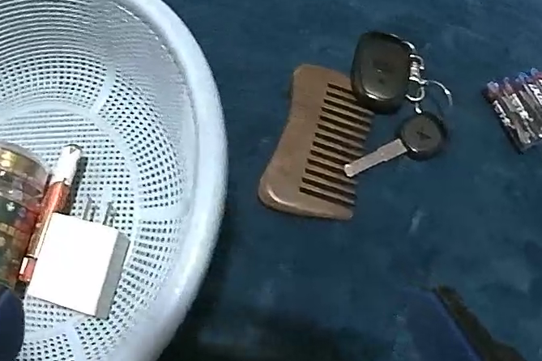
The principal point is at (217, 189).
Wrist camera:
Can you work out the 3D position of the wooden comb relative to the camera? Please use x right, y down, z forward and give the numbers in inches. 2.5, -0.7, 10.7
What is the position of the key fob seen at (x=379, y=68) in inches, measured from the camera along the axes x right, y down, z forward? 3.9, -2.2, 11.1
